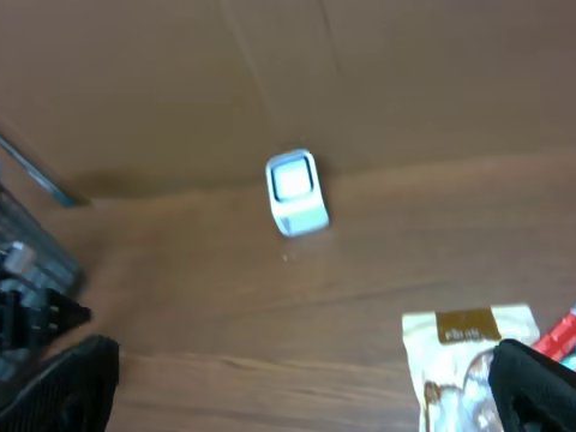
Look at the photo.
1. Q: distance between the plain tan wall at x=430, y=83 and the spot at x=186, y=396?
0.588 metres
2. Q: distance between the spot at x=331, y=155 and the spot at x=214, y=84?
0.248 metres
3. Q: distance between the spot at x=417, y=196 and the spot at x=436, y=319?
0.232 metres
